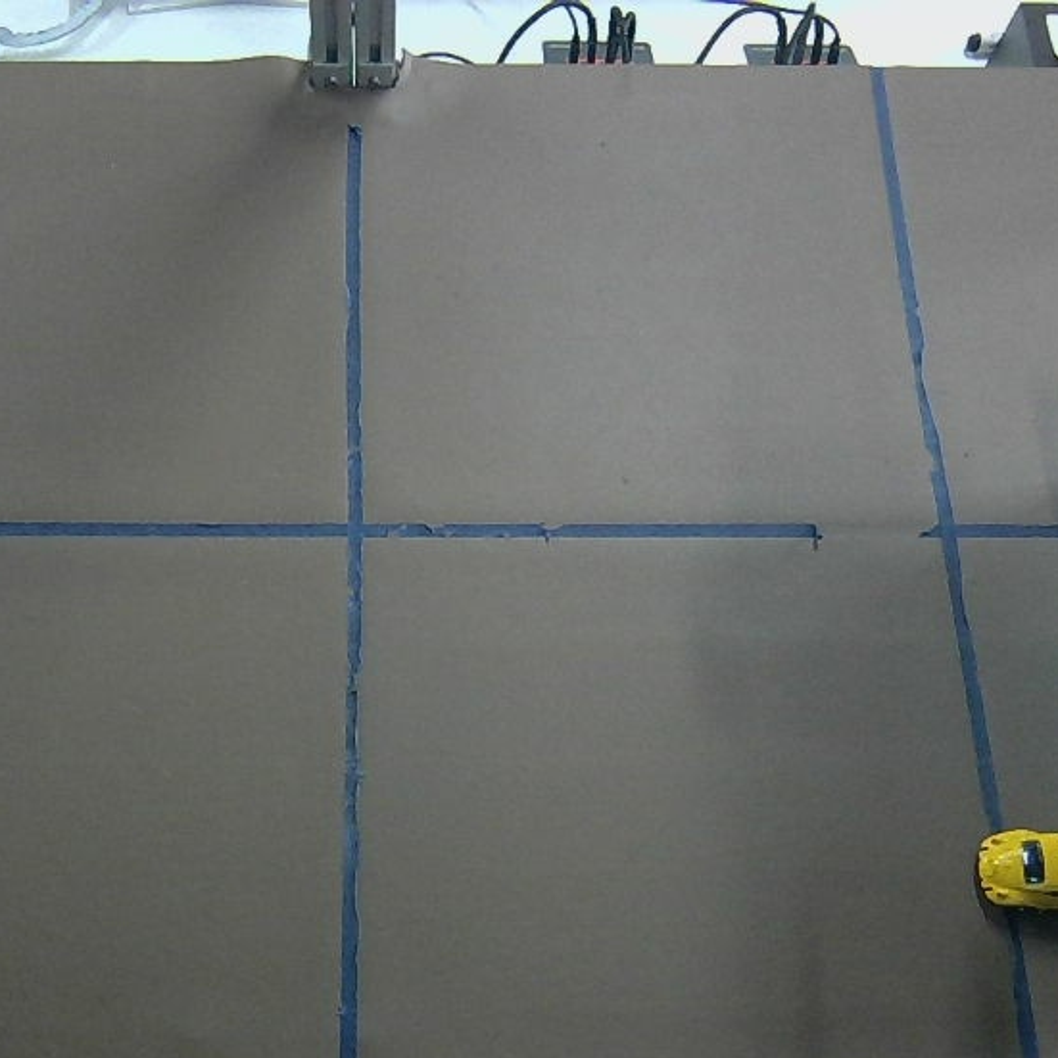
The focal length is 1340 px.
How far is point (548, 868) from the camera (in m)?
0.817
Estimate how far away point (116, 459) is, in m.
0.917
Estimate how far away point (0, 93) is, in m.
1.023
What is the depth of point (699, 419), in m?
0.931
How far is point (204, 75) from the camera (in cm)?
103.4
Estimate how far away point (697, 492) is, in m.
0.910
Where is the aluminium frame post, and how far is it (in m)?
(352, 45), 0.992 m
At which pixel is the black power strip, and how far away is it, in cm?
(621, 45), 112.3 cm
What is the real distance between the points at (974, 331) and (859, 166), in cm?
16.1
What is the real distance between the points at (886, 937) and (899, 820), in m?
0.075
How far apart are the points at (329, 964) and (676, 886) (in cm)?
21.6
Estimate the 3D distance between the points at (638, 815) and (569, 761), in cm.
5.4
